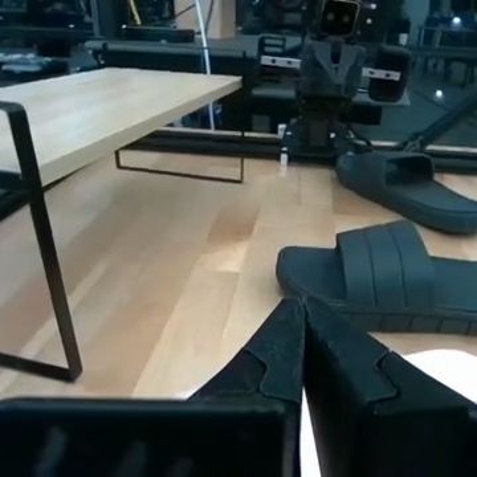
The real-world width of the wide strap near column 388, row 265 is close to 7 cm.
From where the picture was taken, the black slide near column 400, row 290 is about 33 cm away.
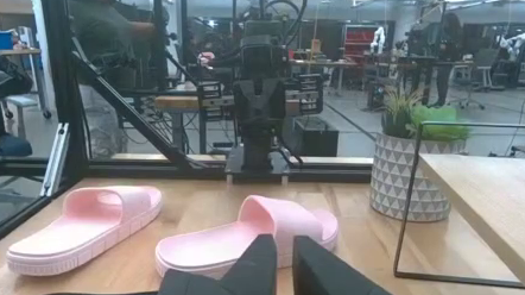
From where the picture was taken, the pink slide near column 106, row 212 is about 52 cm away.
